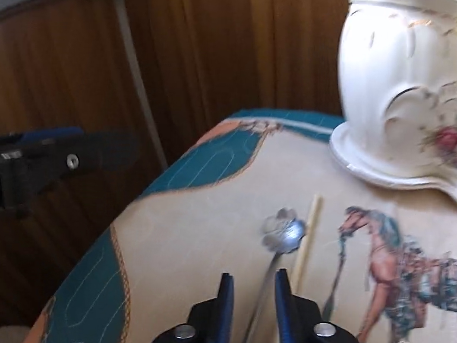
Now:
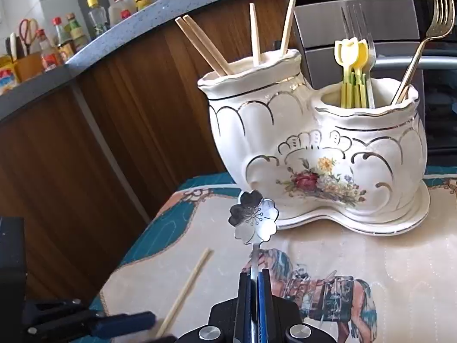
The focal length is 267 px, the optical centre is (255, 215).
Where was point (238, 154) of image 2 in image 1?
[391, 77]
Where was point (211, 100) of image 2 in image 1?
[368, 4]
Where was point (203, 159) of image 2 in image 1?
[250, 98]
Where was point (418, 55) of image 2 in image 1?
out of view
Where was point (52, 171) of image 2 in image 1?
[68, 74]
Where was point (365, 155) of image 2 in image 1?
out of view
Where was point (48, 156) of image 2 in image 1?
[67, 56]
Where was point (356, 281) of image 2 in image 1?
out of view
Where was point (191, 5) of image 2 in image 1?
out of view
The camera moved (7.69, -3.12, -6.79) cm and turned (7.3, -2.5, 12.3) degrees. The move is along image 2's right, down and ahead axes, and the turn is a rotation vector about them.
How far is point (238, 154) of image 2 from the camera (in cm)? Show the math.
Same point in image 1: (391, 77)
Lens distortion: too large to triangulate
Depth by eye: about 19.5 cm
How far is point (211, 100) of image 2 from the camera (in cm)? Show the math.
Same point in image 1: (368, 4)
Lens distortion: too large to triangulate
Depth by eye: about 18.7 cm
